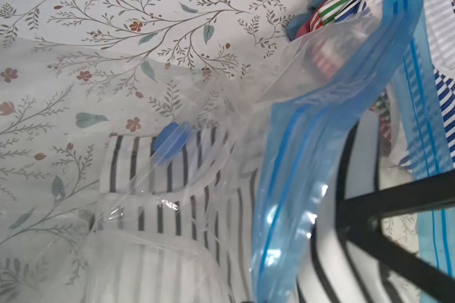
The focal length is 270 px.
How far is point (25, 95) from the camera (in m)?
0.290
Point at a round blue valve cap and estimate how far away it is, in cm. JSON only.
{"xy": [172, 139], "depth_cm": 29.8}
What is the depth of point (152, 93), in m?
0.319
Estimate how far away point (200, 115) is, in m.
0.320
